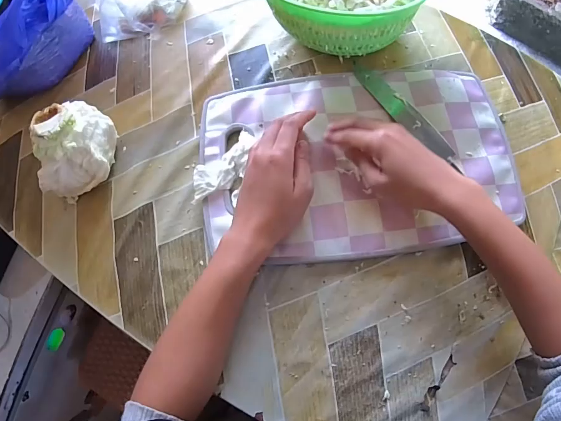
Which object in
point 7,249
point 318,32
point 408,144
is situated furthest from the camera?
point 7,249

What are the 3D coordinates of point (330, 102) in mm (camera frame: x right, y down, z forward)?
(58, -125, 432)

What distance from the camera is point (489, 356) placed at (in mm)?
346

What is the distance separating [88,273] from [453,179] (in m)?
0.40

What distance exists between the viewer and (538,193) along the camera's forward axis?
39.7cm

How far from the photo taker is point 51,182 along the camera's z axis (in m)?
0.39

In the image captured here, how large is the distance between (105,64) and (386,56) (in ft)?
1.31

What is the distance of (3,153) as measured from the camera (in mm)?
470

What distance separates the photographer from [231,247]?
1.132 ft

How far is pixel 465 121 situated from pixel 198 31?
38.3 cm

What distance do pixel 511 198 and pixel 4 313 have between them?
0.85 meters

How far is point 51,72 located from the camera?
47.3 cm

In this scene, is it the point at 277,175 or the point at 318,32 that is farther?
the point at 318,32

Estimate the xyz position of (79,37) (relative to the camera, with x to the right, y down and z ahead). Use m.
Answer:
(-0.299, -0.272, 0.485)

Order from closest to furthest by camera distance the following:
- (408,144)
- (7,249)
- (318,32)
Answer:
(408,144)
(318,32)
(7,249)

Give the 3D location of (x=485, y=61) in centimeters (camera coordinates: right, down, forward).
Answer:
(29.2, -21.7, 46.3)

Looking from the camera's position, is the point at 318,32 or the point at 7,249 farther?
the point at 7,249

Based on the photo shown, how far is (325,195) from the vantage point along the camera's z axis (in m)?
0.40

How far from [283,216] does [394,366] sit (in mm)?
186

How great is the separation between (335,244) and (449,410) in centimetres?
21.4

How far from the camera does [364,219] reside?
384 millimetres

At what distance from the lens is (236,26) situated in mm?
507
